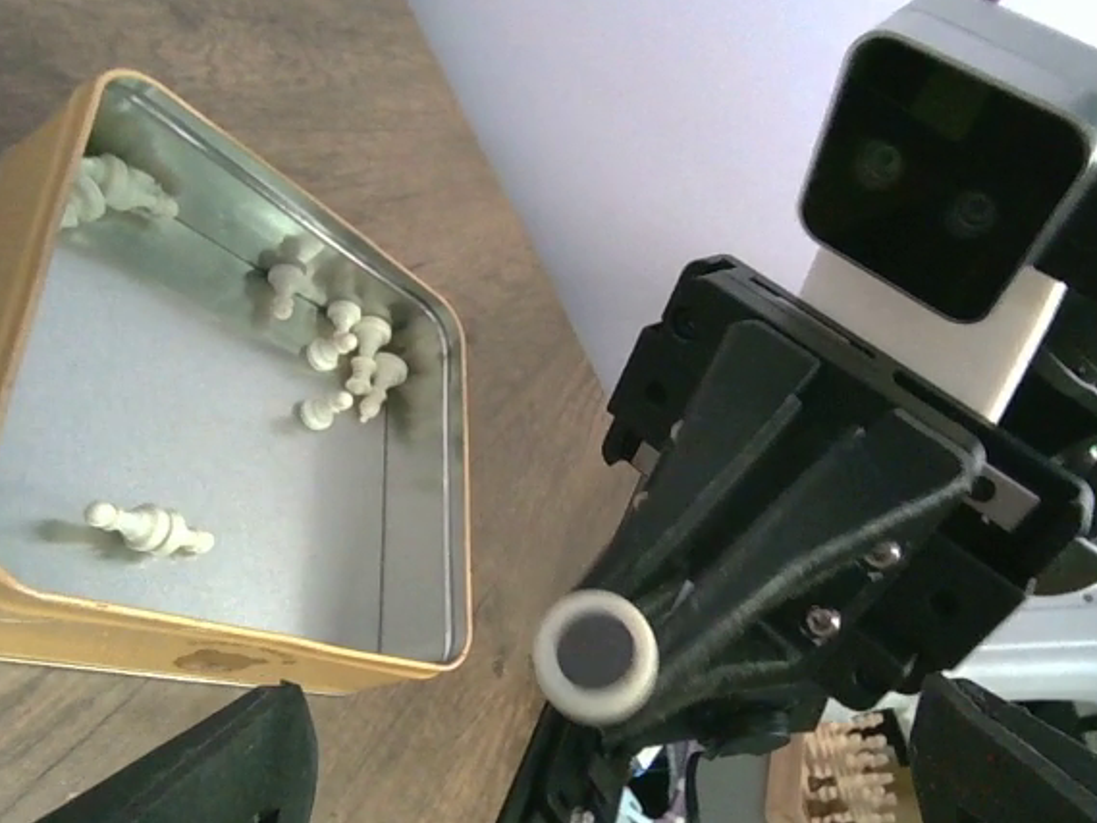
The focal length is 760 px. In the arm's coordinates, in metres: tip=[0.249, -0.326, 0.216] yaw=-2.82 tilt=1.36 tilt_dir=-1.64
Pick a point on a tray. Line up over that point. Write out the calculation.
Tray: at (145, 378)
Where the gripper would land: (614, 726)
Offset right in the image ≈ 0.004 m
Offset up in the image ≈ 0.166 m
Image right, in the arm's axes = (cos(yaw), sin(yaw)) = (cos(-2.82), sin(-2.82)) = (-0.949, -0.316)
Image up, in the arm's axes = (-sin(yaw), cos(yaw)) = (0.316, -0.949)
Move = offset right × image right + offset up × image up = 0.004 × (-0.949, -0.316) + 0.166 × (0.316, -0.949) = (0.049, -0.159) m
Goal = tip + move = (0.249, -0.326) + (0.049, -0.159) = (0.298, -0.485) m
Length of the move = √(0.049² + (-0.159)²) = 0.166 m
Lined up before the move (within 0.02 m)? 0.166 ≥ 0.02, so no
